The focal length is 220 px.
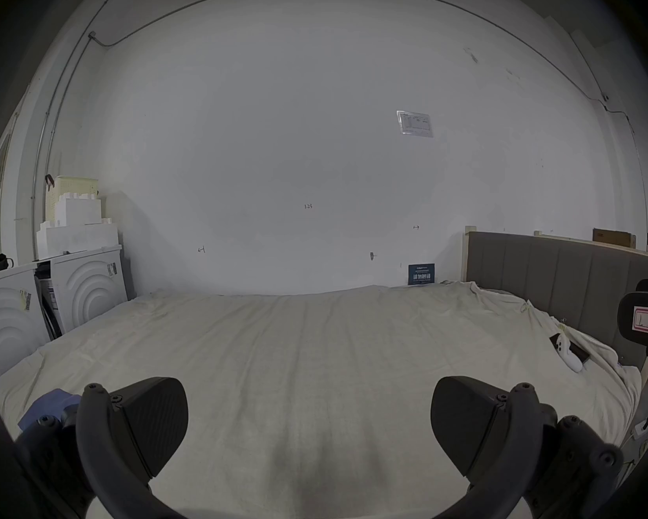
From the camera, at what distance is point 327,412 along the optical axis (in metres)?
0.349

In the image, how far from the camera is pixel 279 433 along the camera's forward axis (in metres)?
0.295

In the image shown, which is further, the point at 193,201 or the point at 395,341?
the point at 193,201

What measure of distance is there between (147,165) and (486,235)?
204.8 centimetres

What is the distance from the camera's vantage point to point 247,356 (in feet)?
1.747

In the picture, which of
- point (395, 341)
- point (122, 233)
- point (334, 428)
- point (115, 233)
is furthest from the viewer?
point (122, 233)

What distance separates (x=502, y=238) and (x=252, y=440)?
1173 millimetres

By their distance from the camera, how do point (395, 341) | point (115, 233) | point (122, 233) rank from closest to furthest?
point (395, 341), point (115, 233), point (122, 233)

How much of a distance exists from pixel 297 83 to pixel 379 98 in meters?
0.490

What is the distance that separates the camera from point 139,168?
42.09 inches

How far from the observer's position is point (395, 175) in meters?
1.154

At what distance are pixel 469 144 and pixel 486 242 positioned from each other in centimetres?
69.2

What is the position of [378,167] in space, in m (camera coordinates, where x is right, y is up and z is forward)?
(0.302, 0.509, 1.146)

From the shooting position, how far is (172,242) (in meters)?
1.152

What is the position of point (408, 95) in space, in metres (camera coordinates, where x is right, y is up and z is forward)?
(0.538, 1.014, 1.081)

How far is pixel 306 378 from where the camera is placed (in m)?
0.454

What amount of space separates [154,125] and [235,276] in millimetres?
1211

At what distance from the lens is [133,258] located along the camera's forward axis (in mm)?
1146

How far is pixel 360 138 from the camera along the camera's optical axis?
3.672 feet

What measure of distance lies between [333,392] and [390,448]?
0.572ft

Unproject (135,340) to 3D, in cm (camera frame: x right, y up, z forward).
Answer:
(-63.8, -27.0, 54.2)

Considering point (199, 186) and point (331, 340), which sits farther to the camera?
point (199, 186)

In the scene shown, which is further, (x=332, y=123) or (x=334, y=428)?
(x=332, y=123)
